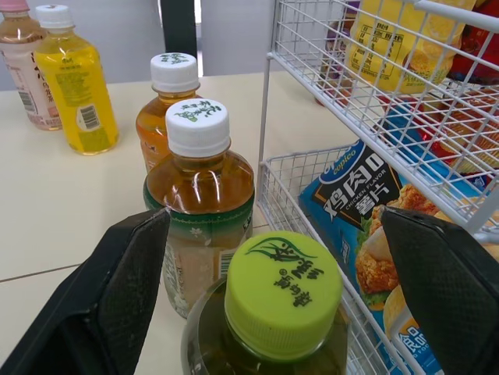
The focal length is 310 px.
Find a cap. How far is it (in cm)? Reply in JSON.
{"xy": [284, 284], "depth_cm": 7.3}
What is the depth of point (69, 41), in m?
0.31
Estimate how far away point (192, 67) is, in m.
0.20
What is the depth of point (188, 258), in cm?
17.0
